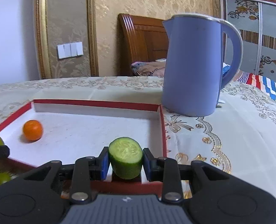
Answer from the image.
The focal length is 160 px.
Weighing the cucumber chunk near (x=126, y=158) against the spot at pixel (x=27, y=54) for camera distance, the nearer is the cucumber chunk near (x=126, y=158).
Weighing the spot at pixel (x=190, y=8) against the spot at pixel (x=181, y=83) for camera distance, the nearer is the spot at pixel (x=181, y=83).
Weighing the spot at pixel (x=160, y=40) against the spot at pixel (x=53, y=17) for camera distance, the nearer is the spot at pixel (x=53, y=17).
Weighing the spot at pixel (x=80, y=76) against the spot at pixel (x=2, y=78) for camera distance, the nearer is the spot at pixel (x=2, y=78).
